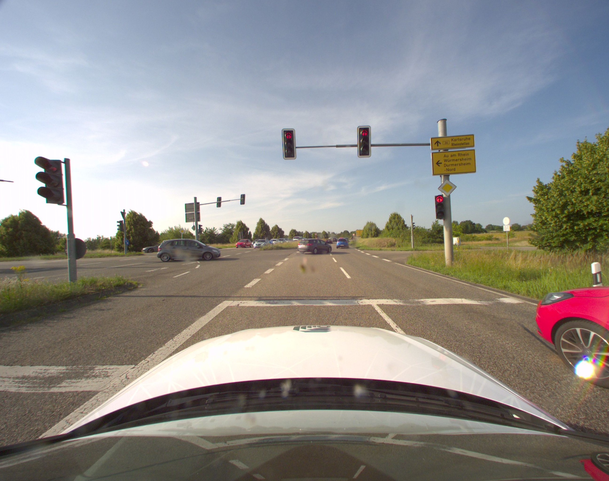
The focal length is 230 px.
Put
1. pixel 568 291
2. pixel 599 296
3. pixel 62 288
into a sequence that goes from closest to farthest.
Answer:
pixel 599 296, pixel 568 291, pixel 62 288

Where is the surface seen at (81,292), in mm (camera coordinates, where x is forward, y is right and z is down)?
(5684, -5675, 1316)

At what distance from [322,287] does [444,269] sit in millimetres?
6204

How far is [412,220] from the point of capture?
26709 mm

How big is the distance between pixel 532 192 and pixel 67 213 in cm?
2192

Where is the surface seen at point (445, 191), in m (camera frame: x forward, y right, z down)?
(10.89, 6.52, -2.27)

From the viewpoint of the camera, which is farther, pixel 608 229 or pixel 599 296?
pixel 608 229

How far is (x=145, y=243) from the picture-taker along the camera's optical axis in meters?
41.2

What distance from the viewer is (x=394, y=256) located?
18.8 metres

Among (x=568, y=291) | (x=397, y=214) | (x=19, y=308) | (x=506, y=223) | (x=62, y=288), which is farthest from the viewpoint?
(x=397, y=214)

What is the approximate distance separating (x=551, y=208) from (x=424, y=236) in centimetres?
1829

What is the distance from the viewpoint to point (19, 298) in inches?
186

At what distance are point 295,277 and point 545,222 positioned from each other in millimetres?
15087

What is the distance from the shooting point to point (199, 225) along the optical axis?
31.6 m

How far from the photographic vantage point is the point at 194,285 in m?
7.82

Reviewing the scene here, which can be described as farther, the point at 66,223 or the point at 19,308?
the point at 66,223

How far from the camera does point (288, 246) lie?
1288 inches

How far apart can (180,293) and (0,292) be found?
10.6 ft

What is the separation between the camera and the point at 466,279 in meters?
8.04

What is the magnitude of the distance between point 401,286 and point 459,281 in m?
2.34

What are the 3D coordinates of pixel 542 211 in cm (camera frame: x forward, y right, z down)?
(1361, 1394, -166)

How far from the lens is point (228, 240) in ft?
257

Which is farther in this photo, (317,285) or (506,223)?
(506,223)
